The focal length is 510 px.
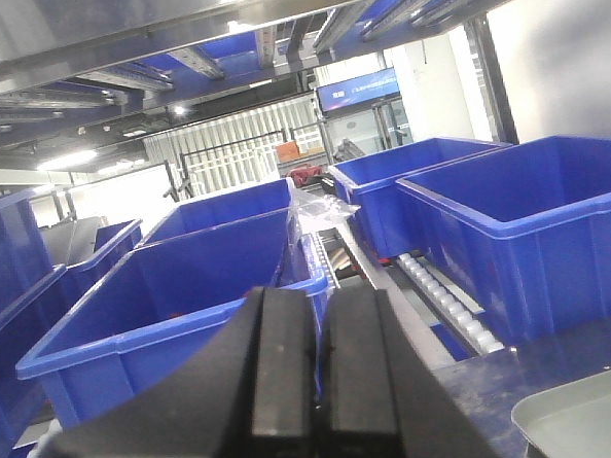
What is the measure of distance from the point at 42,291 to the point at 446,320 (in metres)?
0.944

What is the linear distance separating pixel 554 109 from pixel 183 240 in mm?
976

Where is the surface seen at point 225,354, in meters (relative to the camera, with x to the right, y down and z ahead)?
(-0.014, 0.022, 0.091)

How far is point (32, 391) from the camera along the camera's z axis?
1096mm

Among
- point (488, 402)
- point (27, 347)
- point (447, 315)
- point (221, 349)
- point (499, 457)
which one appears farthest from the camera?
point (27, 347)

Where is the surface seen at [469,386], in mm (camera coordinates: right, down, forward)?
(179, 171, 565)

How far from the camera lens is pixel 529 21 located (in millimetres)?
1264

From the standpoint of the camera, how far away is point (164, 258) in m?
1.222

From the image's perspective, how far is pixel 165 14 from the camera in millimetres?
529

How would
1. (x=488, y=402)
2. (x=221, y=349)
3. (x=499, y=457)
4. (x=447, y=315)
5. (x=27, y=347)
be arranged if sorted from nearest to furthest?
(x=499, y=457), (x=221, y=349), (x=488, y=402), (x=447, y=315), (x=27, y=347)

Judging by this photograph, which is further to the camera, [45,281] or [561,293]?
[45,281]

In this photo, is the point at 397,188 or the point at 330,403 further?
the point at 397,188

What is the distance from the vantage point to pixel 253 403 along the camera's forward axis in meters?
0.083

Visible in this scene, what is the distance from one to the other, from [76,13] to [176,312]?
2.928ft

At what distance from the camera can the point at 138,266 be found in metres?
1.224

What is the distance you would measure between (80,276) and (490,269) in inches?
44.08

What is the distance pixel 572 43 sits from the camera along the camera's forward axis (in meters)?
1.135

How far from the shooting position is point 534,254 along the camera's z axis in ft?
1.955

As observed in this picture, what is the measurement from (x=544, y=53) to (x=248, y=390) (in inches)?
53.98

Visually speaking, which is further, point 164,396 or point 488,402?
point 488,402

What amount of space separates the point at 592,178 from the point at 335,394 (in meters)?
0.966

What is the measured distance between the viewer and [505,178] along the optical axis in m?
0.947

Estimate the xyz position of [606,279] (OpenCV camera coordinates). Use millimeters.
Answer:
(354, 59, 606)
